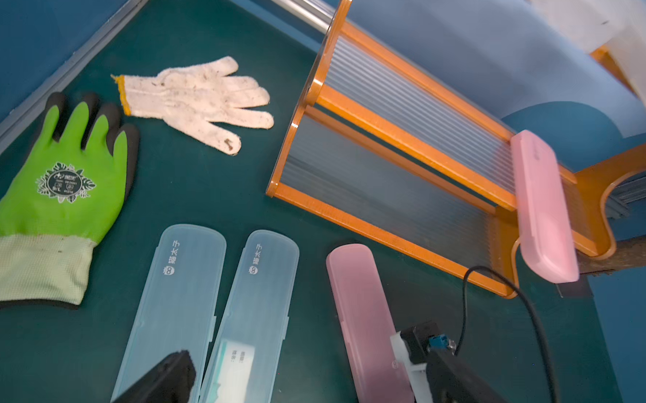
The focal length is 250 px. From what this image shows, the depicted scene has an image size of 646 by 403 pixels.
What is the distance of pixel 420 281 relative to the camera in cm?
41.8

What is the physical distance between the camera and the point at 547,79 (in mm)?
516

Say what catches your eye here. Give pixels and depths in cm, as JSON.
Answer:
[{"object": "green glove", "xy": [59, 183], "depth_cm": 24.5}]

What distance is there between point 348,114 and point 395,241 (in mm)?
221

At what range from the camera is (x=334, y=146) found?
1.422 feet

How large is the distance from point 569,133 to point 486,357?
508mm

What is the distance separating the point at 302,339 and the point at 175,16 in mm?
519

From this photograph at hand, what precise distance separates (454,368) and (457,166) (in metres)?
0.282

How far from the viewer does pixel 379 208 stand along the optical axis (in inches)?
16.76

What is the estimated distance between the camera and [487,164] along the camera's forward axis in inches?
13.81

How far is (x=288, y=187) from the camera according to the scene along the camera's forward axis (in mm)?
356

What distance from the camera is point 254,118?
0.394m

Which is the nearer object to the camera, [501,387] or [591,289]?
[501,387]

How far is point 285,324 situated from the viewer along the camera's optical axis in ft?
0.967

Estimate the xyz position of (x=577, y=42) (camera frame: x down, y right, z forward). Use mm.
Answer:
(-258, 438, 464)

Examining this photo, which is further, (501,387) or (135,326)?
(501,387)

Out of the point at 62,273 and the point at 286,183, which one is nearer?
the point at 62,273

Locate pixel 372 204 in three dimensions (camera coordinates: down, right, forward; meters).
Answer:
(0.007, 0.083, 0.423)
